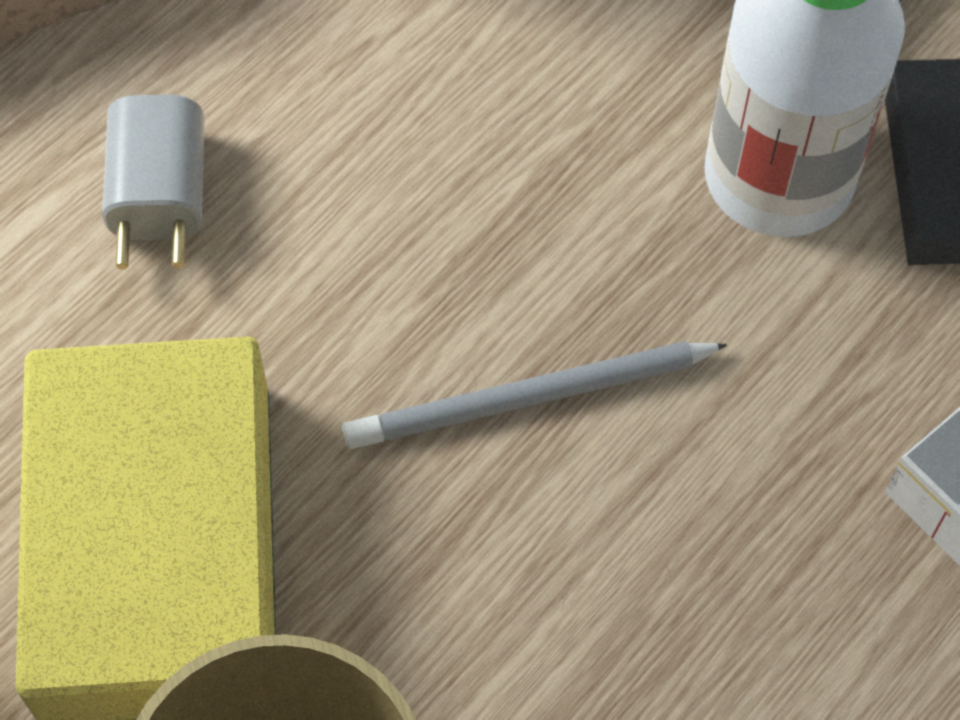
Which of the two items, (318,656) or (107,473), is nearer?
(318,656)

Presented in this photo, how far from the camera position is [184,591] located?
24.61 inches

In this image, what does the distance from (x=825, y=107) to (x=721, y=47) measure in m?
0.12

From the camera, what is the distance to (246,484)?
0.64 meters

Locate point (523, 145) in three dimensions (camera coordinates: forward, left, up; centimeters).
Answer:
(74.0, -1.5, 7.6)

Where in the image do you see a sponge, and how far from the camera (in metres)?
(140, 519), 0.635 metres

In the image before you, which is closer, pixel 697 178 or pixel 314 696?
pixel 314 696

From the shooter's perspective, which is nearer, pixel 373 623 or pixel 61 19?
pixel 373 623

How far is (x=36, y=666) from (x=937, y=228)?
0.33 m

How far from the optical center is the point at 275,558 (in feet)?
2.20

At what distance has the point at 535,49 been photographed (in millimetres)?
758

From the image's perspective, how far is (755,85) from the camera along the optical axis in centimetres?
65.5

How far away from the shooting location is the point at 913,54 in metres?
0.76

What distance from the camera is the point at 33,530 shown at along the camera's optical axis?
63.3cm

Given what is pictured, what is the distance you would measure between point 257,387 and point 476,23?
7.22 inches

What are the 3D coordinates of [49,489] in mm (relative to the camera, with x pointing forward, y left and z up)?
(639, 132, -40)

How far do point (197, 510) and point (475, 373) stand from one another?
114mm

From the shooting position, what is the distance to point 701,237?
72.4 centimetres
